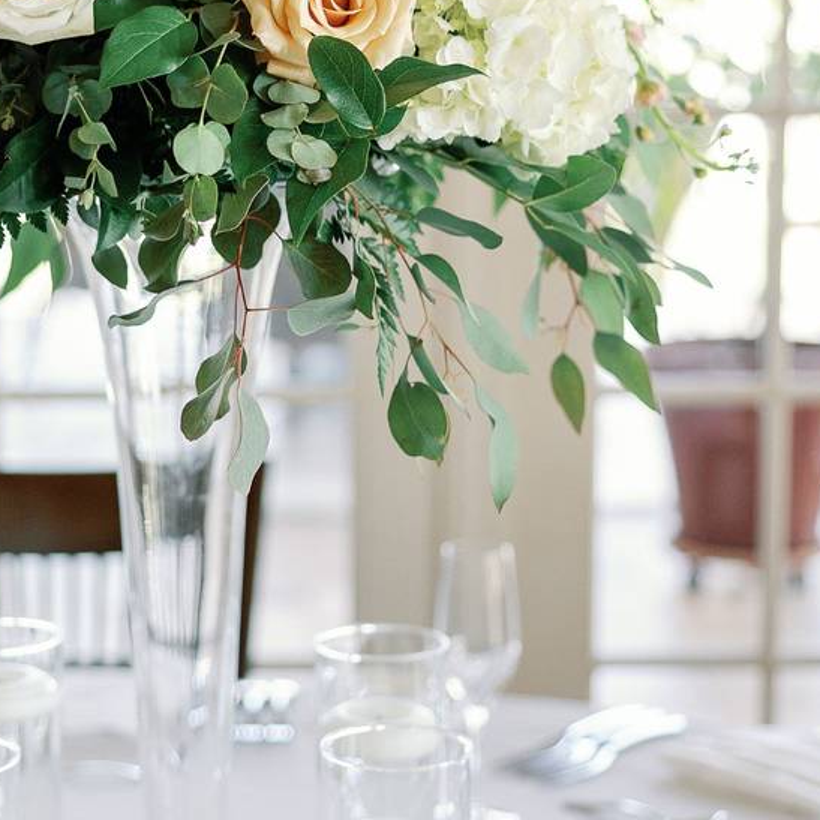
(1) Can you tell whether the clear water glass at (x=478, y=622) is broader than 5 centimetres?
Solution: yep
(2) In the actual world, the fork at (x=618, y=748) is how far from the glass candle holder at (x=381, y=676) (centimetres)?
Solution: About 36 centimetres.
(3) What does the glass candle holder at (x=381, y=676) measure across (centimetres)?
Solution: 10 centimetres or so.
